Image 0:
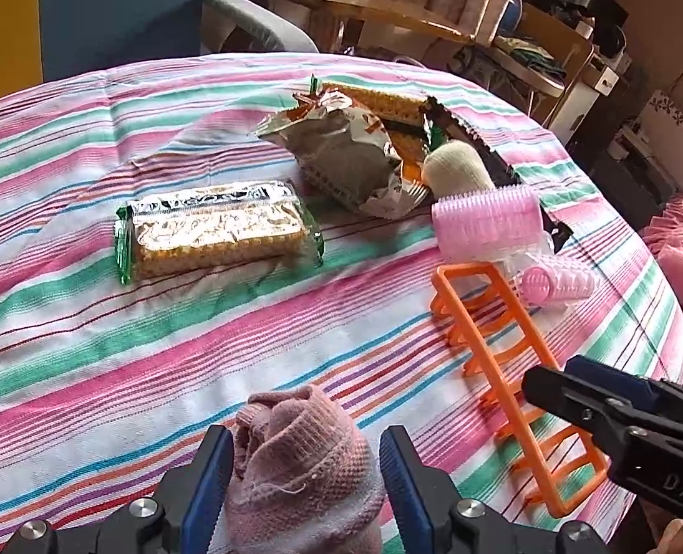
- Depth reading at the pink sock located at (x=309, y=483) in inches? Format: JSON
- {"answer_in": 3.9}
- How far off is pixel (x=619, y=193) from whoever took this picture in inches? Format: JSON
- {"answer_in": 73.6}
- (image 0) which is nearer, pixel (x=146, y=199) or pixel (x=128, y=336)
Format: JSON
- {"answer": "pixel (x=128, y=336)"}
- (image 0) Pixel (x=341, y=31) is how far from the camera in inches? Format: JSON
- {"answer_in": 33.0}
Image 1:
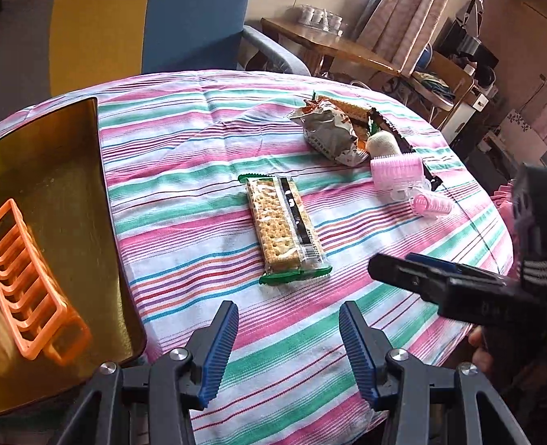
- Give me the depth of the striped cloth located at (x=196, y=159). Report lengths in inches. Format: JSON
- {"answer_in": 9.9}
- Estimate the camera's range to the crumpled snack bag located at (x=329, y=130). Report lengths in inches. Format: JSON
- {"answer_in": 11.2}
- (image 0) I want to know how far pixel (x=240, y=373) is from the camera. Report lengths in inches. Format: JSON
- {"answer_in": 6.0}
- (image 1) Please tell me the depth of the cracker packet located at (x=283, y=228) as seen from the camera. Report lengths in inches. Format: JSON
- {"answer_in": 7.8}
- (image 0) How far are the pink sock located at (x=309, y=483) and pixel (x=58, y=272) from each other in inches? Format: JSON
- {"answer_in": 6.4}
